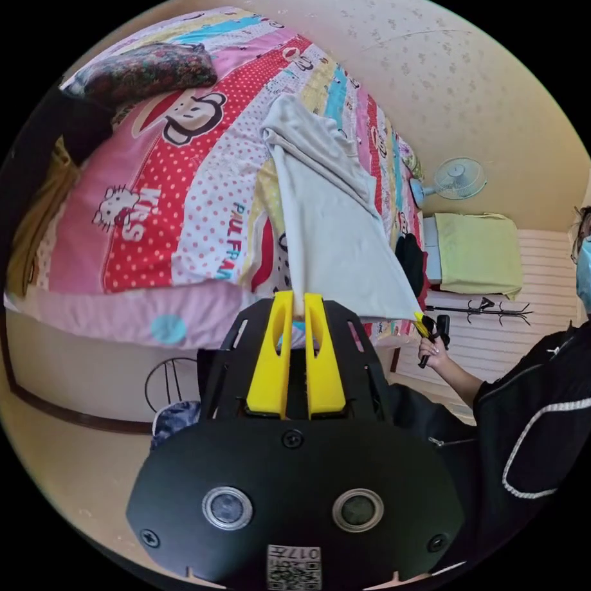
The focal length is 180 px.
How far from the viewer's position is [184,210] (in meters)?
0.27

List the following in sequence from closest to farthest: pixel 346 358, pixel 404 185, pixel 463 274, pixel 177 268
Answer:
pixel 346 358 < pixel 177 268 < pixel 404 185 < pixel 463 274

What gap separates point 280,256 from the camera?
0.38 m

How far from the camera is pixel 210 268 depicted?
28.6 cm

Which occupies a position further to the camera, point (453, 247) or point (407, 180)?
point (453, 247)

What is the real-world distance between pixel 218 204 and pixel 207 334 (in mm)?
253

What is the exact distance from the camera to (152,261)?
24.0 cm

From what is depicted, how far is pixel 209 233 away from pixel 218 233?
1.9cm

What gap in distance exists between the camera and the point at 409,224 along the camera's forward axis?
1087 millimetres

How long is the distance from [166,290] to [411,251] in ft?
3.54

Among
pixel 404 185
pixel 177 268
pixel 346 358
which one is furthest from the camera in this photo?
pixel 404 185

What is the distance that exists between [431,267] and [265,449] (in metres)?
2.65

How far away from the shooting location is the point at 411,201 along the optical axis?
1166 millimetres

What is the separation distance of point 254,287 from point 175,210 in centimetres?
21.0

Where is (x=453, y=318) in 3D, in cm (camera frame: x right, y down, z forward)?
(238.1, 33.2, 210.8)

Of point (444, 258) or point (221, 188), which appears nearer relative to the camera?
point (221, 188)

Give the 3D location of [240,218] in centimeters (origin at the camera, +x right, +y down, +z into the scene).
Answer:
(-11.1, -15.6, 34.1)

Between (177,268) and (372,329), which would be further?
(372,329)

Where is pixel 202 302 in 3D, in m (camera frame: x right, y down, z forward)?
(-0.167, 0.012, 0.303)

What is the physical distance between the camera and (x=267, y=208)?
37.5 centimetres

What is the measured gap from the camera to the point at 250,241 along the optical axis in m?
0.35

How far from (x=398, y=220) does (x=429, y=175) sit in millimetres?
1194

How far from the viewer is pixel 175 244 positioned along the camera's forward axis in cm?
26.5
